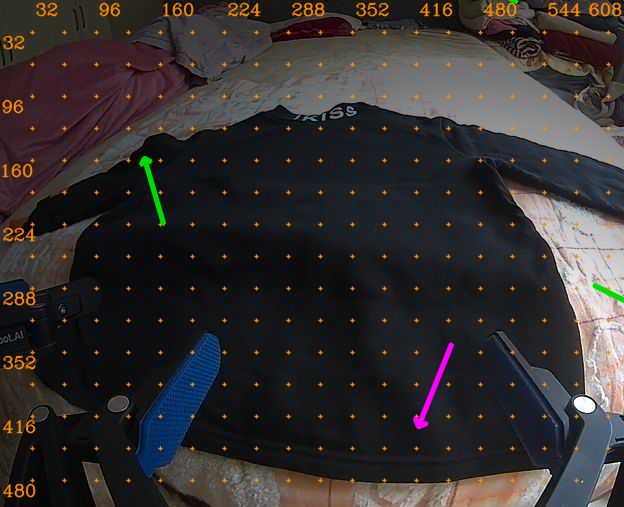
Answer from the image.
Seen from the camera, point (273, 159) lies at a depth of 37.1 centimetres.
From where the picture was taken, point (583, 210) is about 24.4 centimetres away.
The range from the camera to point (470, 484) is 14.3 centimetres.
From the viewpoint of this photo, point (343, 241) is 22.7 centimetres away.
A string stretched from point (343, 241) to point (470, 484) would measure 18.6 centimetres.
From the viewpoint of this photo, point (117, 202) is 36.3 centimetres away.
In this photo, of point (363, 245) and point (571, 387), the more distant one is point (363, 245).
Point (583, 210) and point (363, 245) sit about 24.3 centimetres from each other.
